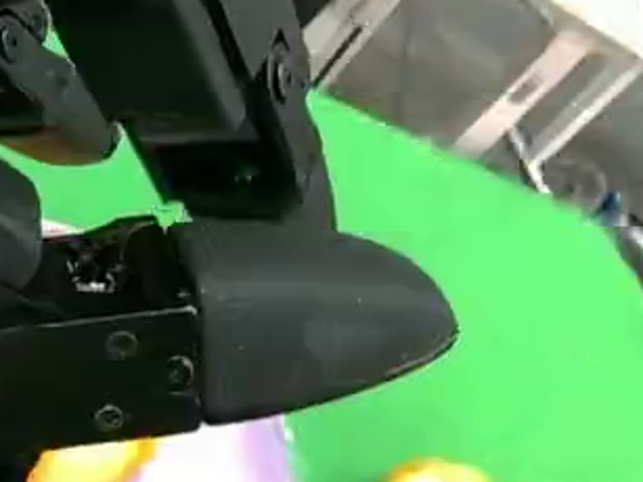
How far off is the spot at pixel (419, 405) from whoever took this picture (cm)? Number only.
43.4

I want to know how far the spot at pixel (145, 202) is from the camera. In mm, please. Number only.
406

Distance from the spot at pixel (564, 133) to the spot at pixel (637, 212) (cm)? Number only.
47.3

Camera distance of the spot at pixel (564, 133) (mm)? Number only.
2866

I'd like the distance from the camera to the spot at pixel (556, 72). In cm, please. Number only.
133.4

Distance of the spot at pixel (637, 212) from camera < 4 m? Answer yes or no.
yes

